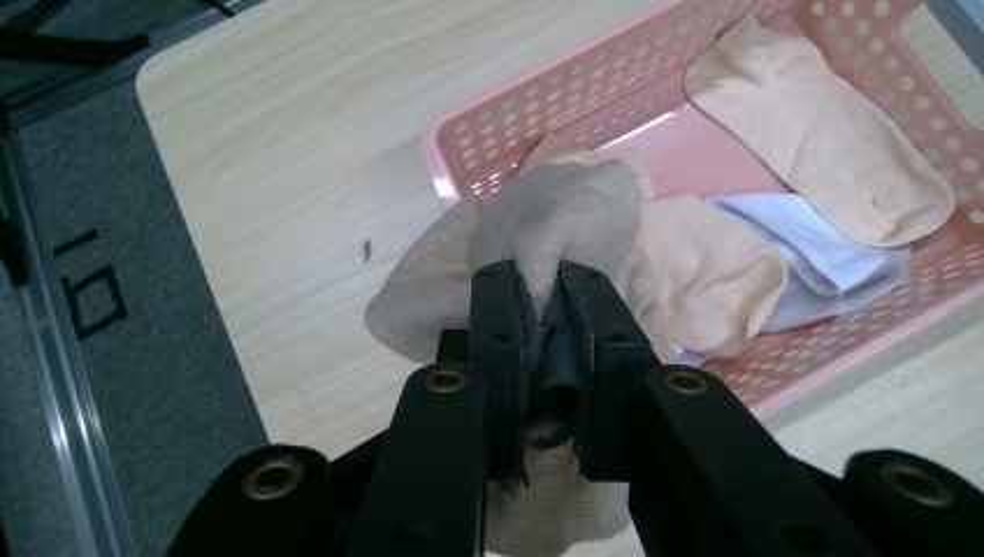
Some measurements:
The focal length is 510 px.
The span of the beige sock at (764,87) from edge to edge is 0.079 meters.
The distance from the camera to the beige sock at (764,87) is 0.342 meters.
